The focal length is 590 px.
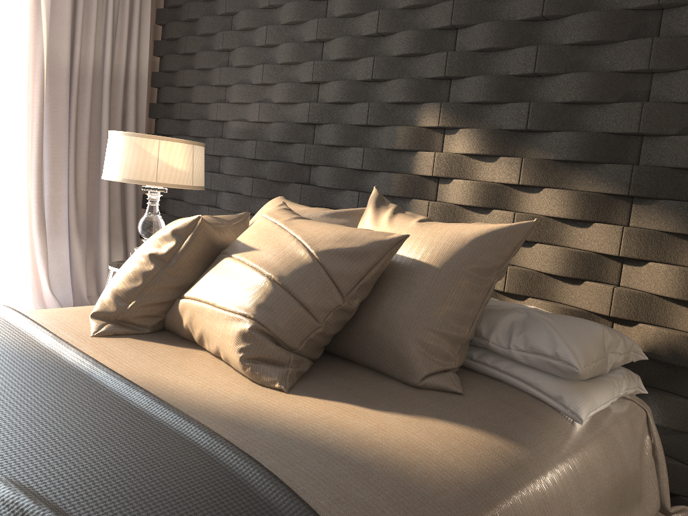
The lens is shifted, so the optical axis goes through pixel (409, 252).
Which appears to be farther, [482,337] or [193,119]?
[193,119]

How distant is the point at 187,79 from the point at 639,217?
2.83 metres

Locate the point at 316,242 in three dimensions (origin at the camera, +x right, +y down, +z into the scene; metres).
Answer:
(-0.24, -0.03, 1.57)

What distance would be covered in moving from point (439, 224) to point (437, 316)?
0.30 m

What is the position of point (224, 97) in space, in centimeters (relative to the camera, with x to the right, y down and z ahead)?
(-107, -89, 341)

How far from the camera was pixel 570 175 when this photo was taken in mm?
2064

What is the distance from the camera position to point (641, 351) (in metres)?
1.84

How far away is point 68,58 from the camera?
3462mm

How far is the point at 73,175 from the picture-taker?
356cm

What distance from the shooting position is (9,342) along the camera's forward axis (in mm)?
1466

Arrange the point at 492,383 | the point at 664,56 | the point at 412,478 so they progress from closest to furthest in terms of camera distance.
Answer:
the point at 412,478, the point at 492,383, the point at 664,56

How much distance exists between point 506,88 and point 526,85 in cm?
7

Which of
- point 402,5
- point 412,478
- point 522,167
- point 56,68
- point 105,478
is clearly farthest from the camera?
point 56,68

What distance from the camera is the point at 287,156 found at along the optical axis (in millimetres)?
3034

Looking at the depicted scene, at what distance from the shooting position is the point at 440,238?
1659 millimetres

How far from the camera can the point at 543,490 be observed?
124cm

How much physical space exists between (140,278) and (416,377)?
2.80ft

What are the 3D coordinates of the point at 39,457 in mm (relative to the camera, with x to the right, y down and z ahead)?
(-591, 328, 945)

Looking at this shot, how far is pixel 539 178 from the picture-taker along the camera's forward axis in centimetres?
211

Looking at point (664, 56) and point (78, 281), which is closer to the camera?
point (664, 56)

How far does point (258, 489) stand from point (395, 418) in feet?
1.42

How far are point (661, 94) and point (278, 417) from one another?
4.94 ft

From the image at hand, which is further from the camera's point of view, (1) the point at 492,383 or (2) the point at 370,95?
(2) the point at 370,95
